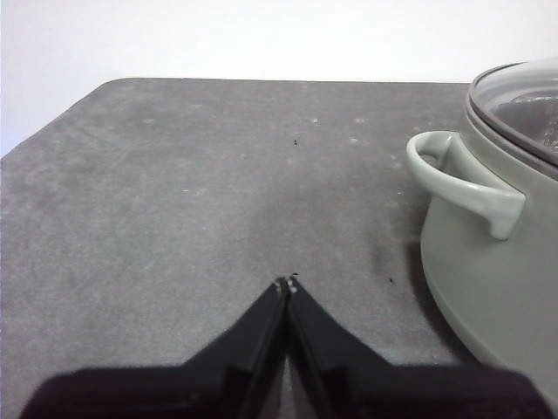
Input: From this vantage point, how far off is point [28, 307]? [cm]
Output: around 27.5 centimetres
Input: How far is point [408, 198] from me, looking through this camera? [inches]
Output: around 15.8 inches
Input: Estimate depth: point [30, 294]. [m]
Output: around 0.285 metres
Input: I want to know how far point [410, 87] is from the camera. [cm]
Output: around 71.0 centimetres
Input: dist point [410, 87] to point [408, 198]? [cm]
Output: around 38.5 centimetres
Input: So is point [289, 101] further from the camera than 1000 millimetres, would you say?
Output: no
